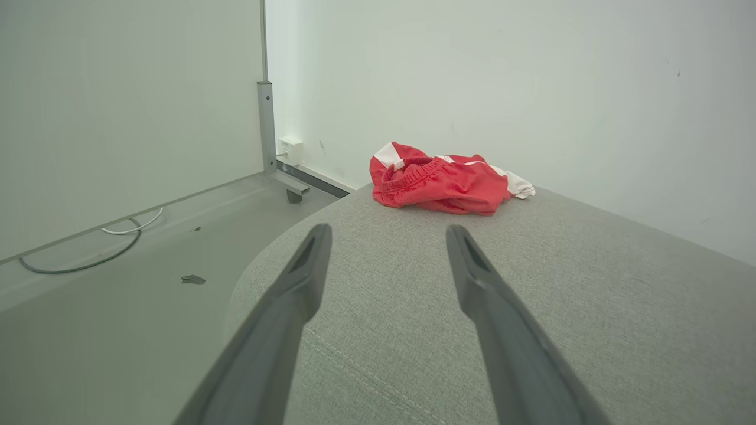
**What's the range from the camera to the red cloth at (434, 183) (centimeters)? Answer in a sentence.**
Looking through the camera, the red cloth at (434, 183) is about 35.4 centimeters away.

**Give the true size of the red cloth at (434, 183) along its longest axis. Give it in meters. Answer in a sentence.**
The estimate for the length of the red cloth at (434, 183) is 0.204 meters.

